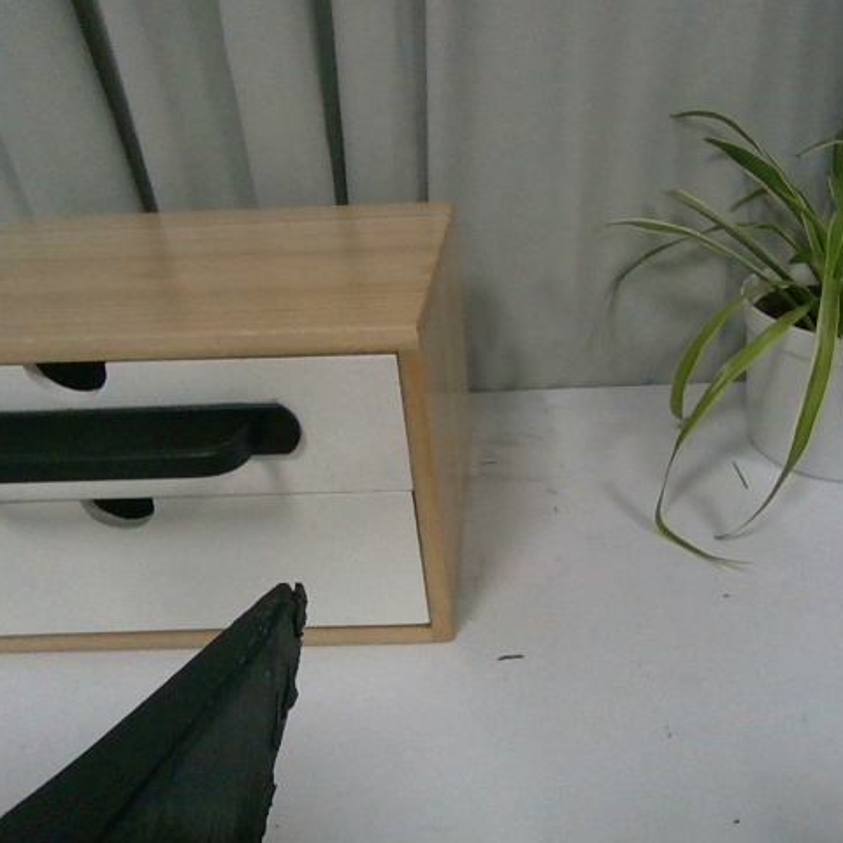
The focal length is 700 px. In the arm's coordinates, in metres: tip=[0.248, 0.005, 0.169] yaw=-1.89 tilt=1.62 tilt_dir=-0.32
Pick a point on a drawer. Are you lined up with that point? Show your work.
Drawer: at (353, 394)
Where the gripper would land if lowered vertically: below the image
Offset right in the image: about -0.083 m
Offset up in the image: about 0.231 m
Image right, in the arm's axes = (cos(yaw), sin(yaw)) = (cos(-1.89), sin(-1.89)) = (-0.314, -0.949)
Image up, in the arm's axes = (-sin(yaw), cos(yaw)) = (0.949, -0.314)
Move = offset right * image right + offset up * image up = -0.083 * (-0.314, -0.949) + 0.231 * (0.949, -0.314) = (0.245, 0.006) m
New position = tip + move = (0.248, 0.005) + (0.245, 0.006) = (0.493, 0.011) m
Distance to move = sqrt(0.245^2 + 0.006^2) = 0.245 m
Lined up (within 0.02 m)? 0.245 >= 0.02, so no
